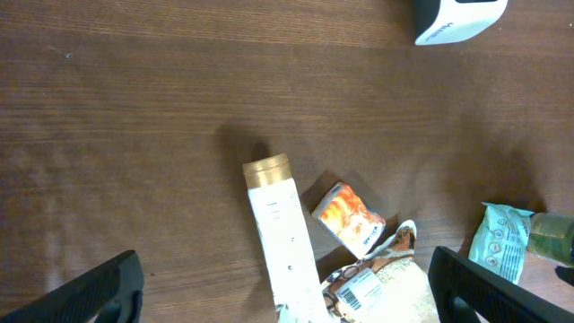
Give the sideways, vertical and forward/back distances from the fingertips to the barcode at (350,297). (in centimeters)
6.9 cm right, 20.3 cm down and 15.1 cm forward, relative to the hand.
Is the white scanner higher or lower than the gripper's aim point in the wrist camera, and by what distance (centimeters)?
It's 7.2 cm up.
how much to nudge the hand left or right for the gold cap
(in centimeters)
It comes to 1.9 cm left.
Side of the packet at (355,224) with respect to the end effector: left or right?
Right, that's it.
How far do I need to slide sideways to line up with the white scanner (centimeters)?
Approximately 17.9 cm right.
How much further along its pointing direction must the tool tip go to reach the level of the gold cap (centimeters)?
Roughly 18.1 cm ahead of the tips.
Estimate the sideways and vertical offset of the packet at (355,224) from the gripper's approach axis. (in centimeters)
The alignment correction needed for the packet at (355,224) in the gripper's own frame is 7.6 cm right and 13.4 cm down.
